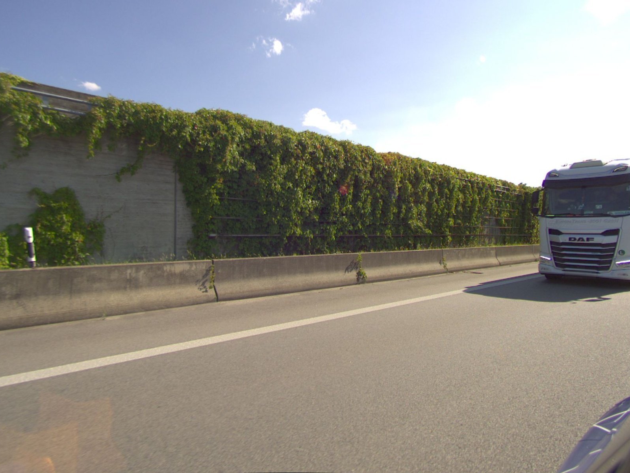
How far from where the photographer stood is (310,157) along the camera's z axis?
12.4 metres

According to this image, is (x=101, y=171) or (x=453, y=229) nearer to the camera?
(x=101, y=171)

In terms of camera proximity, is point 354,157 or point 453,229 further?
point 453,229

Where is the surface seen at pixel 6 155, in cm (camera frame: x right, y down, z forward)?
(-612, -155, 738)

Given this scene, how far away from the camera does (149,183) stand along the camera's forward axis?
936 cm

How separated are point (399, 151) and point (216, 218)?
878 cm

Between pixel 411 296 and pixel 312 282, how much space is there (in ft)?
8.32

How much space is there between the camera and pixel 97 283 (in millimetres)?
6837

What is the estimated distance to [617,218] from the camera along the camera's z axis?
449 inches

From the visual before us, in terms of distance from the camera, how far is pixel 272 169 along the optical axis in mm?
11264

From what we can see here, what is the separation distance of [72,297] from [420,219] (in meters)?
13.8

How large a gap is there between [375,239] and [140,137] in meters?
9.48

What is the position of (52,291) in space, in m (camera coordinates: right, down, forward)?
(-4.41, 0.89, 6.31)

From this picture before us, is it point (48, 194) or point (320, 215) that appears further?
point (320, 215)

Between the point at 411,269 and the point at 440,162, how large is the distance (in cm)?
711

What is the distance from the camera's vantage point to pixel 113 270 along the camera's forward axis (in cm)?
701

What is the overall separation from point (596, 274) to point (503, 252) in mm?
7822

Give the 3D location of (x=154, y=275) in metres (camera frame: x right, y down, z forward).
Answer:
(-3.17, 0.74, 7.54)

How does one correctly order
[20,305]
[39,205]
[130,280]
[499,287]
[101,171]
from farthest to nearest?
[499,287], [101,171], [39,205], [130,280], [20,305]

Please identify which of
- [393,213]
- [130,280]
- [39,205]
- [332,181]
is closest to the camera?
[130,280]

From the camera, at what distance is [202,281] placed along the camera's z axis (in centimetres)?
822

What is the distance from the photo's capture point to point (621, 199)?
40.2 ft

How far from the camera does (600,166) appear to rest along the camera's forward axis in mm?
11905
